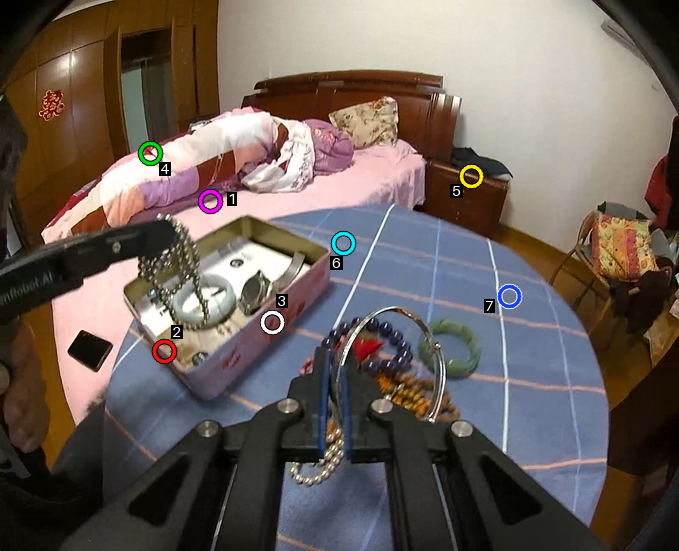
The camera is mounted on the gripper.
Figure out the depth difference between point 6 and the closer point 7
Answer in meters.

0.081 m.

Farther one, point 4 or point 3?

Point 4.

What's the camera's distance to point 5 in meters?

1.291 m.

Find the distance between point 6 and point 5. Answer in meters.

1.381 m.

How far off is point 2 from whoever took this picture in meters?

0.174 m.

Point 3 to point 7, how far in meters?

0.295 m.

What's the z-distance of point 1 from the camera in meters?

0.882 m.

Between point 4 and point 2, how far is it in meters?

1.012 m.

